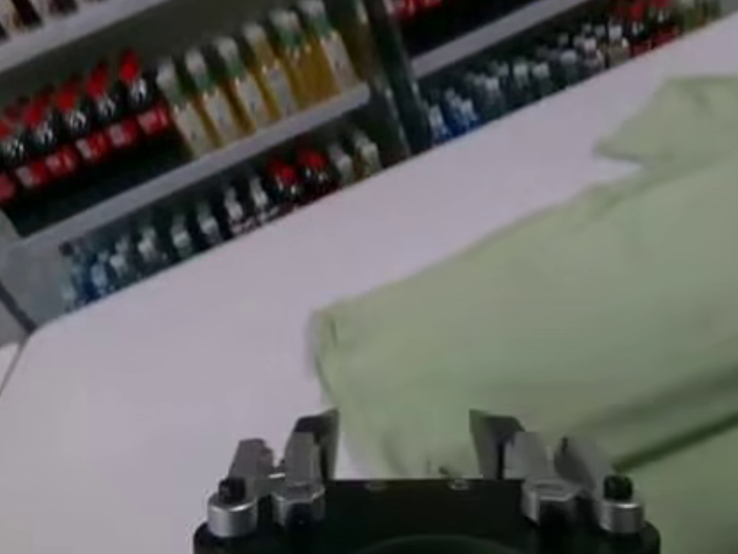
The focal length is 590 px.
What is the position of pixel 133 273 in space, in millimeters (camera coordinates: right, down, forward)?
(-577, -9, 1428)

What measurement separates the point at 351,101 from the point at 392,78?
4.88 inches

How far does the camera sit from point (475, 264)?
1.662 ft

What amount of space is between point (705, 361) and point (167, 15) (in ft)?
4.987

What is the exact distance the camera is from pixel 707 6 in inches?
60.70

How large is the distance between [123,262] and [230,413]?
3.520ft

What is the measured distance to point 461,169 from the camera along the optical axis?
0.664 metres

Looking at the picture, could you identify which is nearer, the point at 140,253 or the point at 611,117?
the point at 611,117

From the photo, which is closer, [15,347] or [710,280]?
[710,280]

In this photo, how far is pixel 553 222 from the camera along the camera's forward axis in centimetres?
51.8

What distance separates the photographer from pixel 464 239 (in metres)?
0.548

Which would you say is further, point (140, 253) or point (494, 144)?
point (140, 253)

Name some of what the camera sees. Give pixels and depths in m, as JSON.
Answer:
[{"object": "shirt", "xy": [687, 285], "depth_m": 0.405}]

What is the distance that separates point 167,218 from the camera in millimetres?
1578

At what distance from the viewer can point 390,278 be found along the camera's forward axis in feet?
1.769

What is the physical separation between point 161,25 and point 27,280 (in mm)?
716

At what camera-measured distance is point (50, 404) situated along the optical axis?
56.3 cm

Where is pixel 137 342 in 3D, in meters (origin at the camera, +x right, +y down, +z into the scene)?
(-0.238, 0.067, 0.598)
